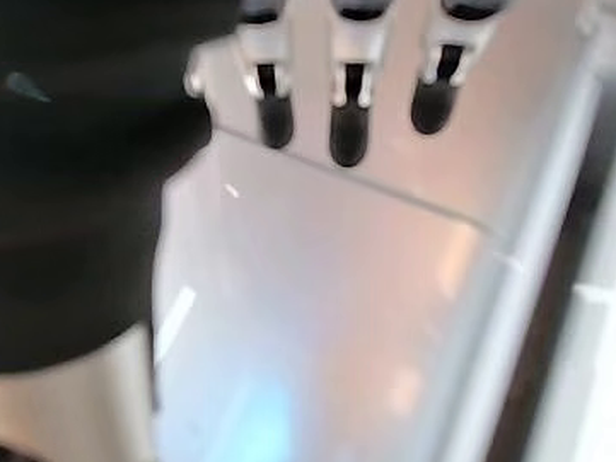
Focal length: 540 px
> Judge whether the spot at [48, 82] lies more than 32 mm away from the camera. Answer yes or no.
yes
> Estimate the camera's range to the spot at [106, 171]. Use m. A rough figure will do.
Its depth is about 0.06 m.
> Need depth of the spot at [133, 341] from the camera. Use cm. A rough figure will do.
It's about 8 cm away.
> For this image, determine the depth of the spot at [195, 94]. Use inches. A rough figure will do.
3 in, roughly.
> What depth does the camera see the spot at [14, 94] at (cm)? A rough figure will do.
6 cm or so.
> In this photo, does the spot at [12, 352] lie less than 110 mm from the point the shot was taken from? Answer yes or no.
yes
